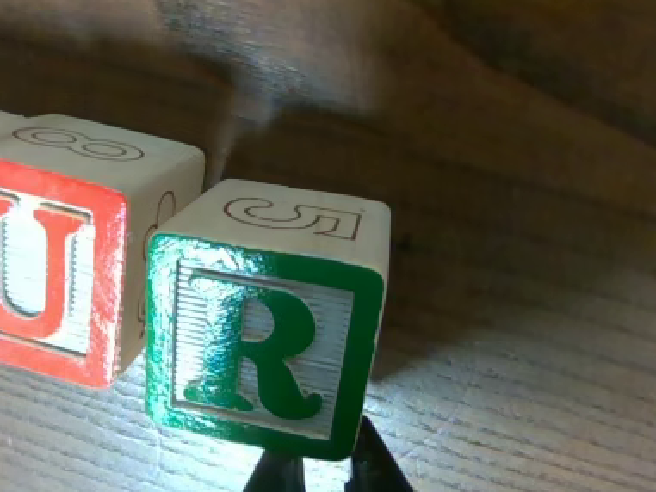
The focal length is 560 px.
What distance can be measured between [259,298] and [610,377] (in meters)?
0.07

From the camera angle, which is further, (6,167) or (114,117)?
(114,117)

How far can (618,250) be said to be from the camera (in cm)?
9.2

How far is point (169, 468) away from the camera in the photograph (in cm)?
12.0

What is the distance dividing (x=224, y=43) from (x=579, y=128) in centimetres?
5.7

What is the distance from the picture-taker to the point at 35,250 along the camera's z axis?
7.1 cm

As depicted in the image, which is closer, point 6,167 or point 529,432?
point 6,167

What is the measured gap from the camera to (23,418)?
0.12 meters

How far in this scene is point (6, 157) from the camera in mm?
69

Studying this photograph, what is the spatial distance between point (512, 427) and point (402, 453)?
0.02 meters

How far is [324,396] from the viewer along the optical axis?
71 millimetres

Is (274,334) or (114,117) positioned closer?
(274,334)

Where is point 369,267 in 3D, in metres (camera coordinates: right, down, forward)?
(0.005, 0.003, 0.067)

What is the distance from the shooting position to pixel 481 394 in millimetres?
104

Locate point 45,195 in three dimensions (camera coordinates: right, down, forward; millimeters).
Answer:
(-35, -6, 69)

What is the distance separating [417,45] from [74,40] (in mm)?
56

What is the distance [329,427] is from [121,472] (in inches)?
2.89

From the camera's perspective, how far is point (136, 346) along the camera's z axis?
3.23 inches

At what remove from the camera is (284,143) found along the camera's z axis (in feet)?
0.31

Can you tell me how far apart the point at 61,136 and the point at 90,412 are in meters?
0.06

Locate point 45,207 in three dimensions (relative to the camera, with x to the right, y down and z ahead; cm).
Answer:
(-3.6, -0.5, 6.9)
